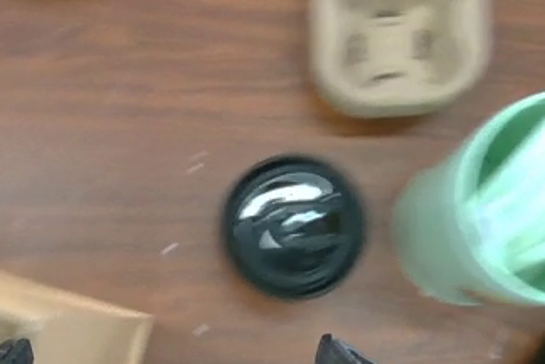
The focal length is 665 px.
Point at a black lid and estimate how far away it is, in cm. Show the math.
Pixel: (293, 225)
Edges: (242, 176), (343, 278)
Span in pixels = sqrt((343 - 242)^2 + (278 - 176)^2) = 144 px
Physical span ≈ 8.5 cm
Distance = focal length * physical span / span in pixels = 665 * 8.5 / 144 = 39.3 cm
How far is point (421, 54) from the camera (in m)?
0.462
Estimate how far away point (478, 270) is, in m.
0.346
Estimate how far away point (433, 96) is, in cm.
42.0
